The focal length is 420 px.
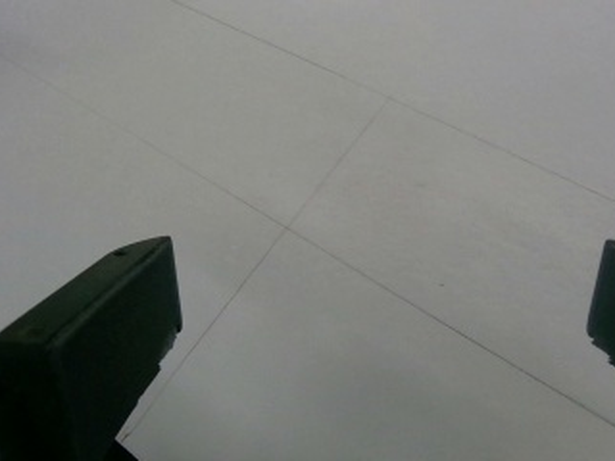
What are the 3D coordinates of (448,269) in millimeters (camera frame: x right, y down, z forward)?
(62, 17, 179)

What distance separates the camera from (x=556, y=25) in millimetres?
232

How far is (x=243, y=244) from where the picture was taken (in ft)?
0.646

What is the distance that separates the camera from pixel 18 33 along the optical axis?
28.1cm

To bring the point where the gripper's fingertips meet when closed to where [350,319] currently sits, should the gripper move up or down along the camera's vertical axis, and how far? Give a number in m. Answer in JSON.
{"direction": "down", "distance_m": 0.031}

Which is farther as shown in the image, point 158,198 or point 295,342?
point 158,198

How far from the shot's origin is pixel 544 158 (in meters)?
0.196

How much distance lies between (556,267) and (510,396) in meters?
0.059

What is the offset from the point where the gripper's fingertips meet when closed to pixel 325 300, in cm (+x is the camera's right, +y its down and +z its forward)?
(-1.0, 2.4, 6.9)

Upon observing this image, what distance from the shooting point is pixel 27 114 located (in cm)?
24.9

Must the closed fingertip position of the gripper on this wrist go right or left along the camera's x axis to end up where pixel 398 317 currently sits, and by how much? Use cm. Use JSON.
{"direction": "right", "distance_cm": 2.0}

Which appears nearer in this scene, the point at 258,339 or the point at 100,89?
the point at 258,339

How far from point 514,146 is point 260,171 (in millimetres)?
128

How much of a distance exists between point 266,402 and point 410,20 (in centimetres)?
22.6

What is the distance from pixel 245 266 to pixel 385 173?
0.080 m

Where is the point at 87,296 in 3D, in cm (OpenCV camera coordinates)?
(-3.4, 1.0, 6.8)

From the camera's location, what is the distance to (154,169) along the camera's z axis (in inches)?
8.73

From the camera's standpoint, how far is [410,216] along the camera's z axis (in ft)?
0.631

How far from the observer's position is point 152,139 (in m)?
0.231

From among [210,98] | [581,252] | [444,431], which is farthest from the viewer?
[210,98]

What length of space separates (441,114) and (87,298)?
194 mm

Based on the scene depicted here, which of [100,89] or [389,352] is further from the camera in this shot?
[100,89]

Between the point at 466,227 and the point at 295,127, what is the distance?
10.2 cm

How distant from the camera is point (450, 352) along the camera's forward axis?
16.5cm

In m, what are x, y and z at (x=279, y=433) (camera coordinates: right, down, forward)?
(-0.010, 0.078, 0.161)

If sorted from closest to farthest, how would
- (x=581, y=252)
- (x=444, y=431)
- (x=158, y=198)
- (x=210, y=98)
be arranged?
(x=444, y=431)
(x=581, y=252)
(x=158, y=198)
(x=210, y=98)

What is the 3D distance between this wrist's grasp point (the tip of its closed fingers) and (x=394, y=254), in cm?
7.7
